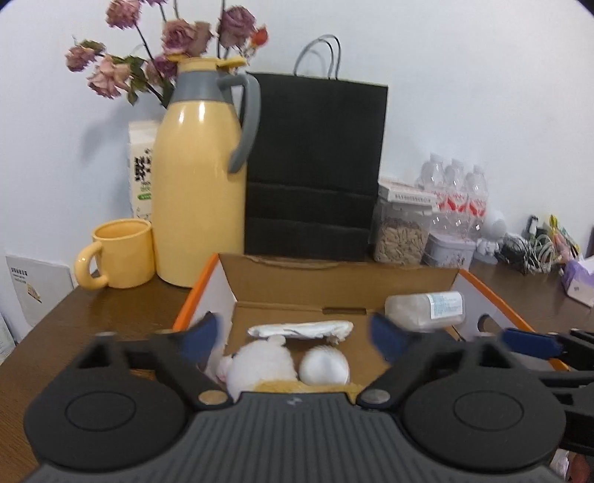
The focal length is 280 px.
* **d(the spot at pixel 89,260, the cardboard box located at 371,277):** 36 centimeters
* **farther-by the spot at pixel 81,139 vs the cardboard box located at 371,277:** 18 centimeters
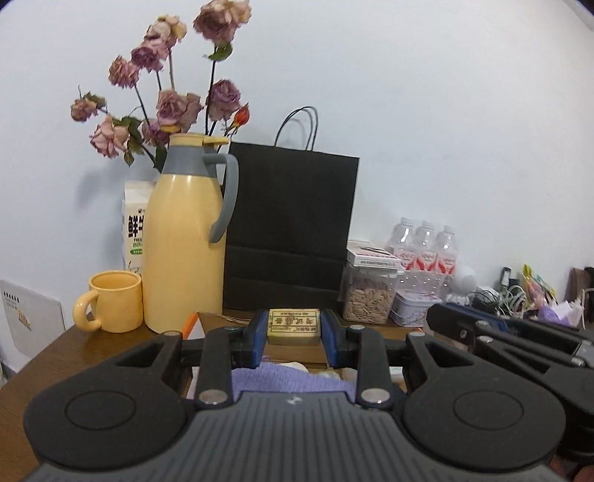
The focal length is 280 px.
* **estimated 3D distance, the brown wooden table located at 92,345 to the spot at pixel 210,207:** 28 centimeters
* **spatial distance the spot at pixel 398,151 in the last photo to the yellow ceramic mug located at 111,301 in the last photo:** 67 centimeters
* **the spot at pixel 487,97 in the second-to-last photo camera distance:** 50 centimeters
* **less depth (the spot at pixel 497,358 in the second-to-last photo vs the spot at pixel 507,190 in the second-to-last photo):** The spot at pixel 497,358 in the second-to-last photo
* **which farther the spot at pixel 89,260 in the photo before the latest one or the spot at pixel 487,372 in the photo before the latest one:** The spot at pixel 89,260 in the photo before the latest one
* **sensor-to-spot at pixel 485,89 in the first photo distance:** 49 centimeters
